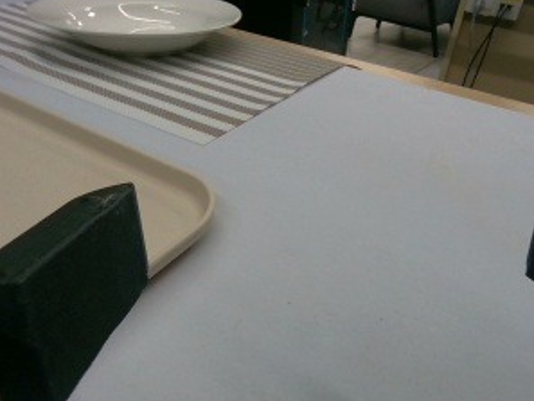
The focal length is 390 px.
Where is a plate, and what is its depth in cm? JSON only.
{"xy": [128, 22], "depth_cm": 46.7}
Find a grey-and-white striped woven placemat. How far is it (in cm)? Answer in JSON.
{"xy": [193, 90], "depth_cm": 34.2}
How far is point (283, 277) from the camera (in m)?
0.18
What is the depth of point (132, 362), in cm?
14.1
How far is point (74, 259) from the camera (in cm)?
6.2
